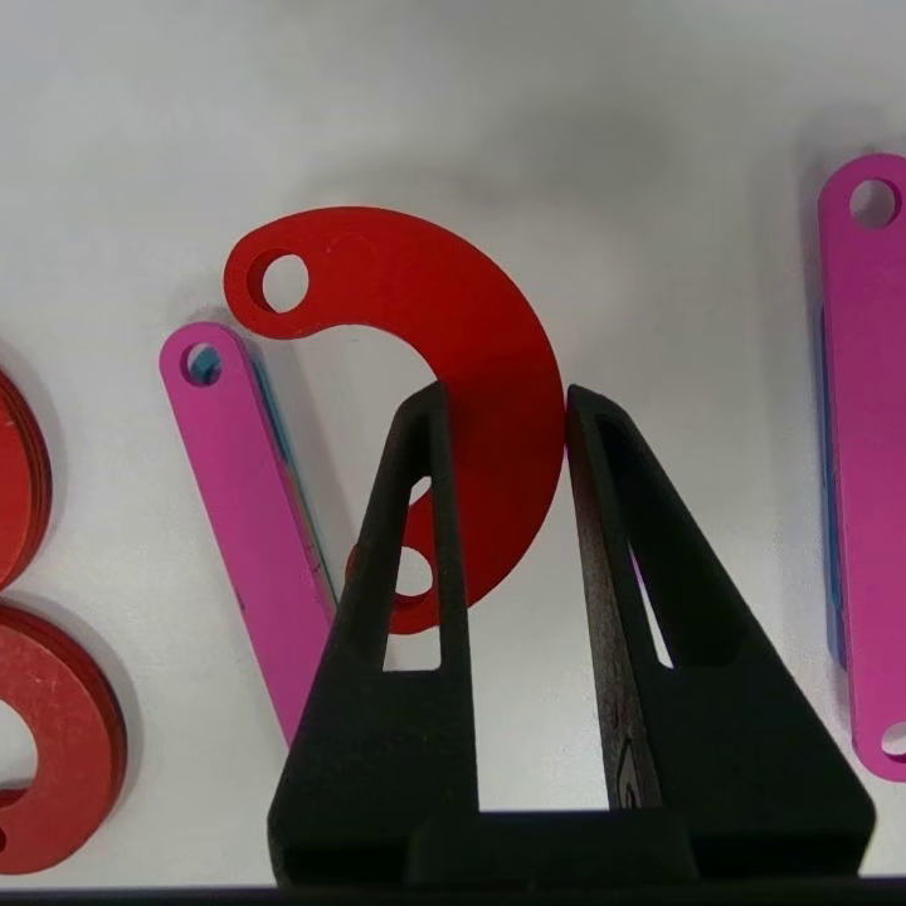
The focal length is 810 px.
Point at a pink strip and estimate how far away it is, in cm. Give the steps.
Location: (248, 505)
Edge pixels: (217, 540), (304, 511)
Size in pixels = sqrt((304 - 217)^2 + (540 - 511)^2) = 92 px
Physical size ≈ 2.2 cm
Depth = focal length * physical size / size in pixels = 810 * 2.2 / 92 = 19.4 cm
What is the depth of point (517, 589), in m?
0.190
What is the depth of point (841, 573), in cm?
17.1
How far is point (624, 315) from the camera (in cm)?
17.7
